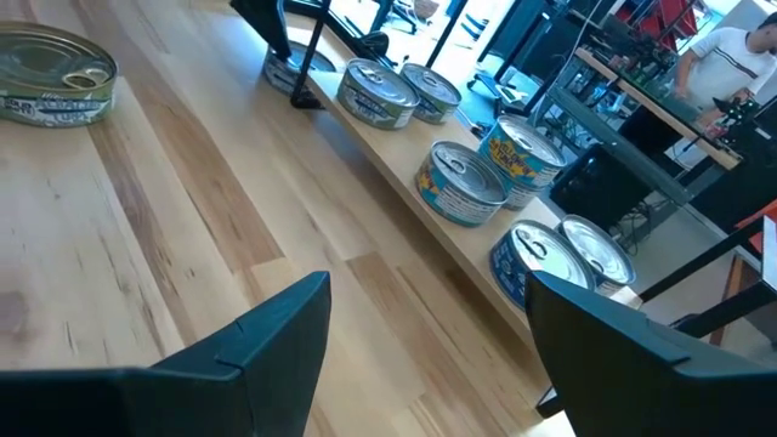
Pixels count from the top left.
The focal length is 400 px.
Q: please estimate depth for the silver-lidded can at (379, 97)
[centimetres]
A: 39.3cm.
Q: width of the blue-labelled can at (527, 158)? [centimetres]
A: 7.9cm.
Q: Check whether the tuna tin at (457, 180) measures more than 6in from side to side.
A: No.
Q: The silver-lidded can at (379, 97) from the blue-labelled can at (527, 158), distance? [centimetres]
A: 15.8cm.
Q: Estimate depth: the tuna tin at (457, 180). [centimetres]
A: 34.7cm.
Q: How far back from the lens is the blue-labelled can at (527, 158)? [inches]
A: 15.2in.
